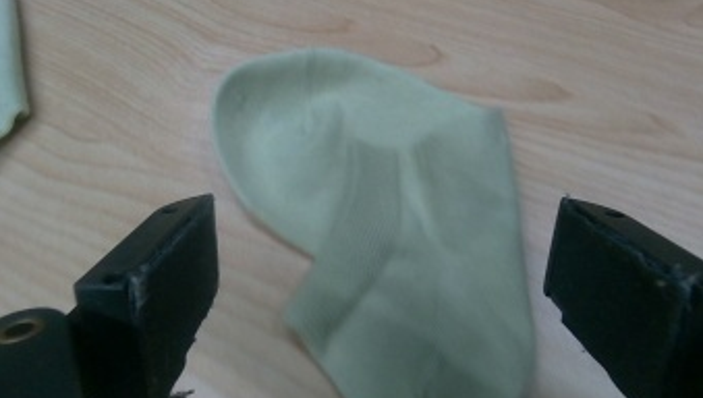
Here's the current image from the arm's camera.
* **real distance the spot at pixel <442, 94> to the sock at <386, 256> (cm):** 7.0
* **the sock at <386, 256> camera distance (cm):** 14.8
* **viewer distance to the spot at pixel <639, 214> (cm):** 15.3
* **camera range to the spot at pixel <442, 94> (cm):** 17.7
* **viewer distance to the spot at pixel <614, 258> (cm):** 7.8
